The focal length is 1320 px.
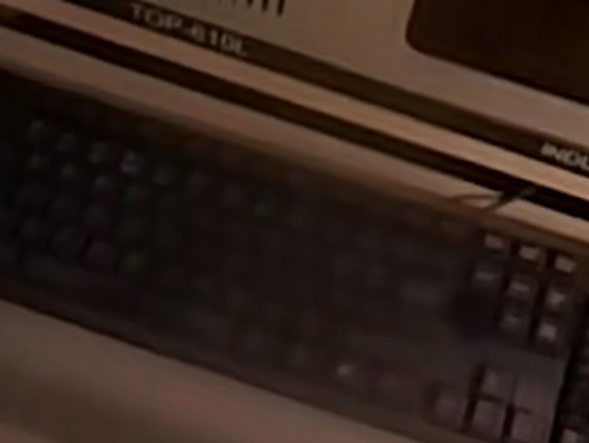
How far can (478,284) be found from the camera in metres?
0.69

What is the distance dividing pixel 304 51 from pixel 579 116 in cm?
13.9

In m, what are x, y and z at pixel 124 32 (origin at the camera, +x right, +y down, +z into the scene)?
(-0.094, -0.104, 0.731)

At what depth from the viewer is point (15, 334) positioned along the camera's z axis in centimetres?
65.5

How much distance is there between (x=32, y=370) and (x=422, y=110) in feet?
0.78

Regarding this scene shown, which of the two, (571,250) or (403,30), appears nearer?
(403,30)

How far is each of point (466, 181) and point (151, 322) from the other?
19.4 cm

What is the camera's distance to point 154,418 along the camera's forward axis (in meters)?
0.66

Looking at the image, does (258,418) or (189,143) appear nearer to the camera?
(258,418)

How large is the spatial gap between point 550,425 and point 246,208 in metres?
0.19

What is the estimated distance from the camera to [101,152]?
71.3 centimetres

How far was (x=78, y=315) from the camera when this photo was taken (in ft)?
2.18

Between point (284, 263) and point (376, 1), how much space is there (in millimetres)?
142

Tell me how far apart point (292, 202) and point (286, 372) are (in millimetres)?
97

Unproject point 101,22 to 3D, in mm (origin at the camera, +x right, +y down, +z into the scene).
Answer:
(-106, -110, 729)

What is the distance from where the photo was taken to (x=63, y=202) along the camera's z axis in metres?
0.69

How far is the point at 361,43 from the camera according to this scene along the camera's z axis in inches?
25.96

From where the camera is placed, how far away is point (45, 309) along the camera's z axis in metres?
0.66

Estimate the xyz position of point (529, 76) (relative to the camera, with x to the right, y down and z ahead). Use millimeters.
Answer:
(112, -69, 645)

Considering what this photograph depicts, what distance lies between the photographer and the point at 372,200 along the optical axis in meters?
0.71
